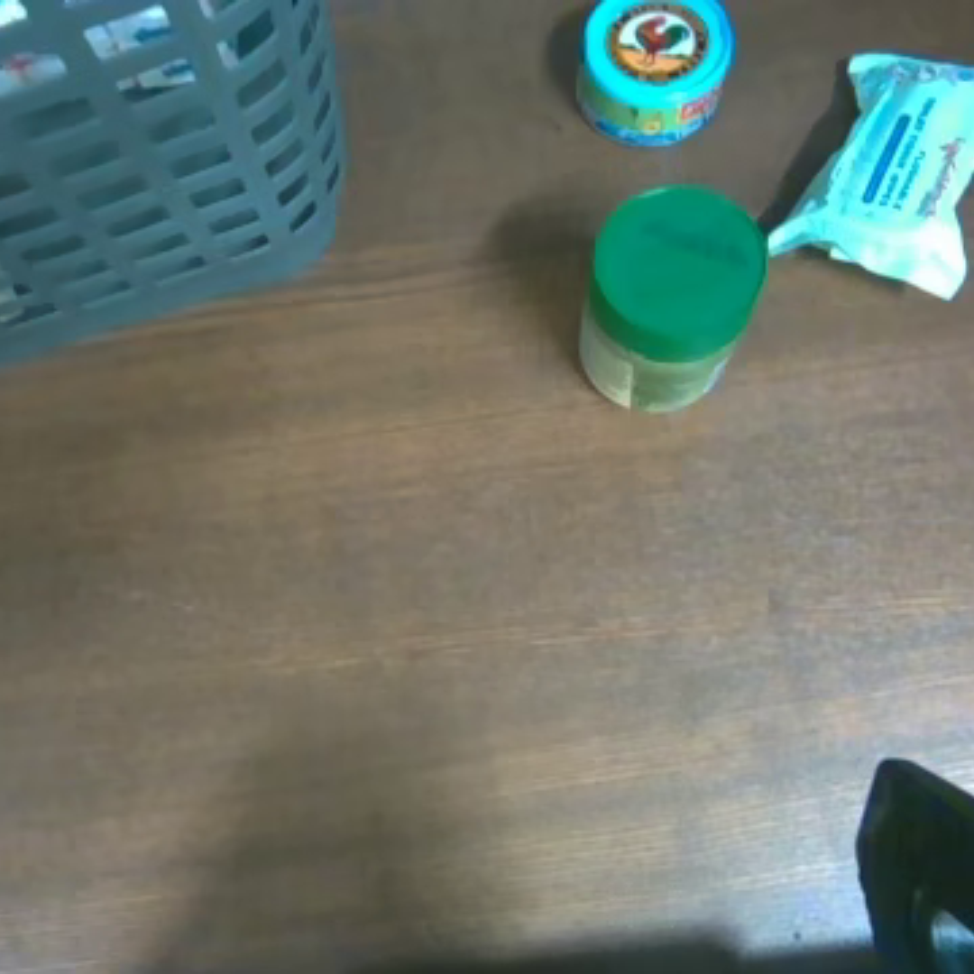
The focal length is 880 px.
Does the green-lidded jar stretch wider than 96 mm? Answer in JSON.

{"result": false}

